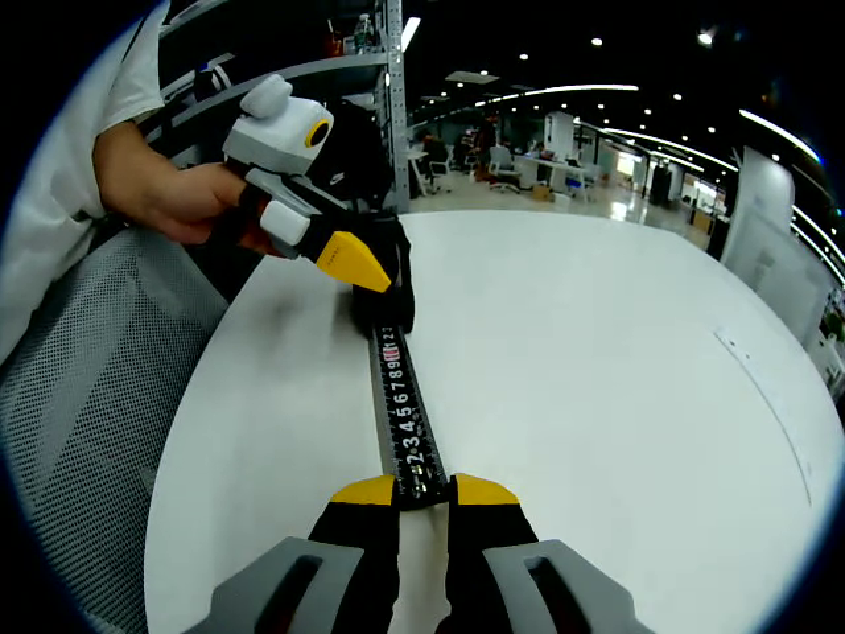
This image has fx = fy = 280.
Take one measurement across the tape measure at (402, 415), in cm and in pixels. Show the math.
Physical size ≈ 2.4 cm
Opposite edges: (379, 422), (424, 409)
Size in pixels = √((424 − 379)² + (422 − 409)²) = 47 px
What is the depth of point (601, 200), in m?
3.794
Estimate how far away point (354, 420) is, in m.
0.164
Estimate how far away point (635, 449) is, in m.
0.127
